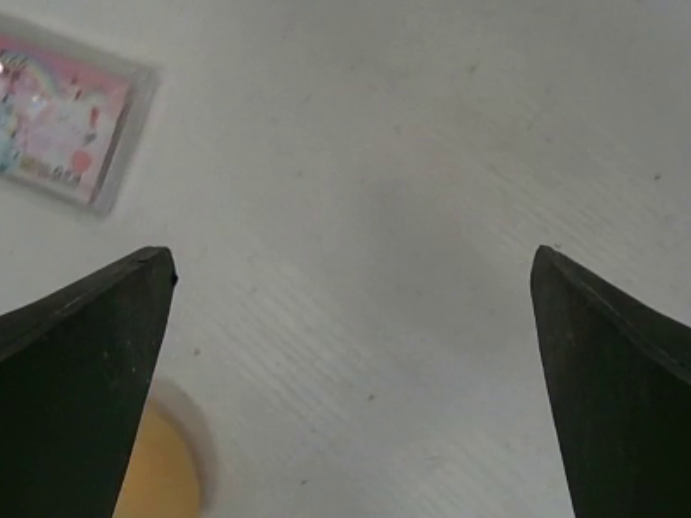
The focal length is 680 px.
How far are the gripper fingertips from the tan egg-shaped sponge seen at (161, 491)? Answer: approx. 0.154 meters
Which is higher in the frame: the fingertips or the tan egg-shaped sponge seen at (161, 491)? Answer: the fingertips
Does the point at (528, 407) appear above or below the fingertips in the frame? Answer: below
